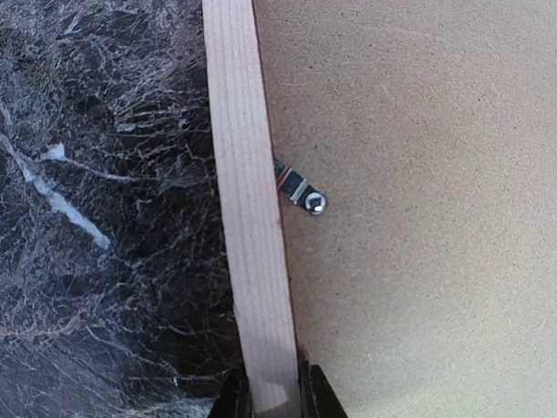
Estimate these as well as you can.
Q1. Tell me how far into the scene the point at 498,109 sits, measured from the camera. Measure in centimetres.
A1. ~10.7 centimetres

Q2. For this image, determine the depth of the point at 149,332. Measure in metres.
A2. ~0.100 metres

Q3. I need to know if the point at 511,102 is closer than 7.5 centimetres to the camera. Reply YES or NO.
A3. NO

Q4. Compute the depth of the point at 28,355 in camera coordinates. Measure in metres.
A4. ~0.093 metres

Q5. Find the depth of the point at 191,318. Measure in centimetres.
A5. ~10.2 centimetres

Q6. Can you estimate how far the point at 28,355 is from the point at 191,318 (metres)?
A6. ~0.081 metres

